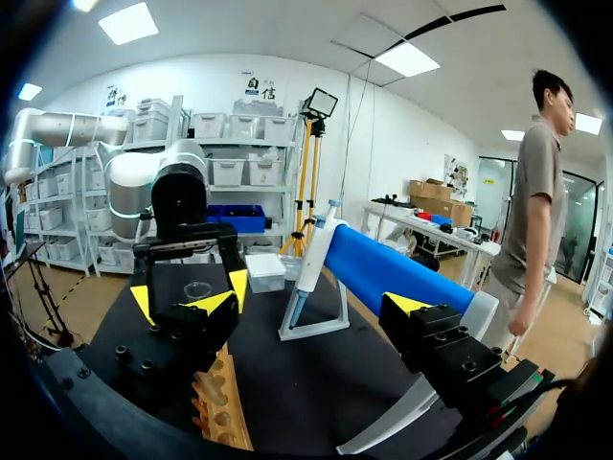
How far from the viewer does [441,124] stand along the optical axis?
3139 millimetres

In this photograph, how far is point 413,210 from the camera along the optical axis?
2042mm

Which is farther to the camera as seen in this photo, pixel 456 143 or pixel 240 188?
pixel 456 143

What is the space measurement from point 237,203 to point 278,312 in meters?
1.970

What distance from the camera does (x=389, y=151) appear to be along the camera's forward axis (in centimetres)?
281.5

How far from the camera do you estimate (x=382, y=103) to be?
2.574 m

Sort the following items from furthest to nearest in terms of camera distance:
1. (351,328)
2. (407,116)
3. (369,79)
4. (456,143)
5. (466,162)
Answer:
(466,162) → (456,143) → (407,116) → (369,79) → (351,328)

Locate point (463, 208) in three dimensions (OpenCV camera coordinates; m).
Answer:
(2.404, -0.253, 2.522)

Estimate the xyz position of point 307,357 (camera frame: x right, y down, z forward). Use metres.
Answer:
(-0.006, 0.264, 0.337)

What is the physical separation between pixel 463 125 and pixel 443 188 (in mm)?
1733

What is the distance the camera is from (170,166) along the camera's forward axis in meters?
0.181

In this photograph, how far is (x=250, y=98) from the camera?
1.944 meters

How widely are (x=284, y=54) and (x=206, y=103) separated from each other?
1.130 meters

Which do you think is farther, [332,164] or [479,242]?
[332,164]

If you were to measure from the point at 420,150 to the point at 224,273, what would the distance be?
3.608 meters

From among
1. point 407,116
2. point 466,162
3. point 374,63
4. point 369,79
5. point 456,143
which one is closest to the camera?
point 374,63

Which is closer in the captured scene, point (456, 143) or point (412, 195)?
point (412, 195)

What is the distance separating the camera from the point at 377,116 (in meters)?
2.601

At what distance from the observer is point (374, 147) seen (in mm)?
2701

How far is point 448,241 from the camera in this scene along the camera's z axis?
143.3 centimetres

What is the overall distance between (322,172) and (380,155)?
101.3 centimetres

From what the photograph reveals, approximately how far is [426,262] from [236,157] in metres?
2.032

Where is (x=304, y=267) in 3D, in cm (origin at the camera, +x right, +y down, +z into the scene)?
(-1.0, 6.4, 29.5)
